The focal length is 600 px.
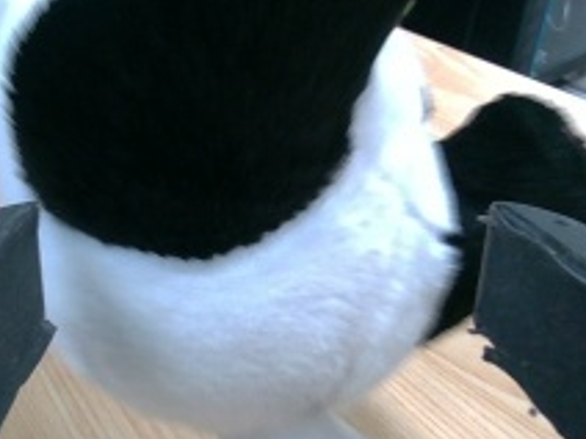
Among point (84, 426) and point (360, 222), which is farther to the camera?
point (84, 426)

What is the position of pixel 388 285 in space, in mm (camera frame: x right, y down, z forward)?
(22, 16, 148)

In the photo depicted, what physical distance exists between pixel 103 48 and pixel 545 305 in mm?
92

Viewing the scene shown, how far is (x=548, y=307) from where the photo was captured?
0.282 ft

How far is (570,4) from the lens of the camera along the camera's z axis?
1.649 m

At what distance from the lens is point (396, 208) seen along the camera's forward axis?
0.480 feet

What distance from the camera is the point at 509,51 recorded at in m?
1.500

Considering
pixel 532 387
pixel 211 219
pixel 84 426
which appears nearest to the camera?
pixel 532 387

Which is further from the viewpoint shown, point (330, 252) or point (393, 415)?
point (393, 415)

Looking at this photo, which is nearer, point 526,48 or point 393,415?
point 393,415

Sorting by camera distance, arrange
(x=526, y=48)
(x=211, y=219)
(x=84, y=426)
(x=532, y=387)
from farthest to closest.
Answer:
(x=526, y=48) → (x=84, y=426) → (x=211, y=219) → (x=532, y=387)

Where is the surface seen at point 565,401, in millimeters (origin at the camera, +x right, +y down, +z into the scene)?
(35, 24, 84)

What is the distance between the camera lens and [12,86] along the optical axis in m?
0.126

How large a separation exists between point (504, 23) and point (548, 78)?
14.59 inches

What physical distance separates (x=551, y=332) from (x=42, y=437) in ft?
0.749

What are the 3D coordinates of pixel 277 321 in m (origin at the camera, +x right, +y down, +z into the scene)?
(-0.004, 0.024, 0.144)

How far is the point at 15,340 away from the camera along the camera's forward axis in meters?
0.081

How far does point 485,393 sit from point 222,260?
0.583ft

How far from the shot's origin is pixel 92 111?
4.91 inches

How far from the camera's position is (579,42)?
1.767 metres

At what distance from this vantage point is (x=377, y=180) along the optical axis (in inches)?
5.66

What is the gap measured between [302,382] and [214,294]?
0.105 feet
